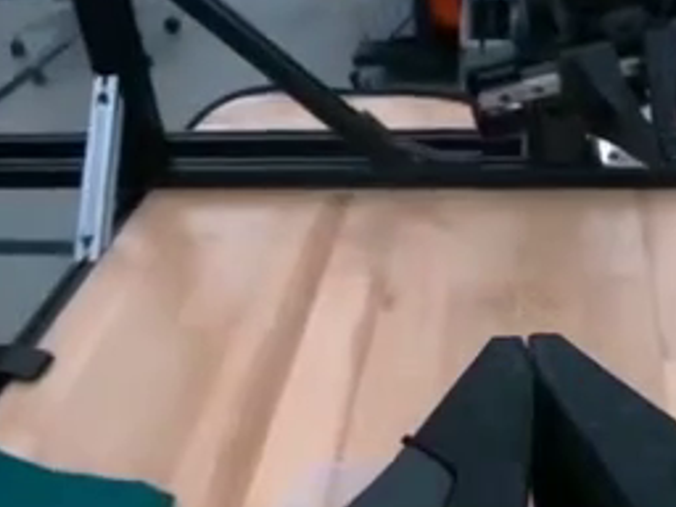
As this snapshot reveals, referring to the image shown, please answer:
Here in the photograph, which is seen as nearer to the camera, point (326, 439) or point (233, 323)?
point (326, 439)

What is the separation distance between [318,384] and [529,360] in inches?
17.75

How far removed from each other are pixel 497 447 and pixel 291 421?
454 millimetres

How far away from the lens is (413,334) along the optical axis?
0.564 metres

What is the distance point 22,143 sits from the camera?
827mm

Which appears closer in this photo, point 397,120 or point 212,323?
point 212,323

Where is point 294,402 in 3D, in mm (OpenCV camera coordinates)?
(-25, 90, 529)

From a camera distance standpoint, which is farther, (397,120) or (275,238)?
(397,120)

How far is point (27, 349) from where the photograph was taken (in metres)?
0.596

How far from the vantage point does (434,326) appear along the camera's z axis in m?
0.568

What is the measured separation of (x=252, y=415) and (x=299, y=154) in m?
0.296

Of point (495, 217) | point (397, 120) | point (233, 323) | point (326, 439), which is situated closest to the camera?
point (326, 439)

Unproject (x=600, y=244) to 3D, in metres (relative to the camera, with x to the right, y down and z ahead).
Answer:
(0.196, -0.007, 0.618)

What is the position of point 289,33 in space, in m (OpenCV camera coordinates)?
(-0.163, -0.772, 3.011)

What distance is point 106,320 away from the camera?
24.40 inches

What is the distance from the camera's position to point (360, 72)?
2626 millimetres

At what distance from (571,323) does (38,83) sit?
2817 mm

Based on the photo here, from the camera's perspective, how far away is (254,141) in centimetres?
77.9

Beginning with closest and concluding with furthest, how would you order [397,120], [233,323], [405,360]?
1. [405,360]
2. [233,323]
3. [397,120]

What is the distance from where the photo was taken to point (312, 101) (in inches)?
27.34

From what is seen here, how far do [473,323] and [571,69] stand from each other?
19.0 centimetres

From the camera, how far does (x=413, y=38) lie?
2.660 m

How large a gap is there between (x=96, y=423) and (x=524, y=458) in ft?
1.646
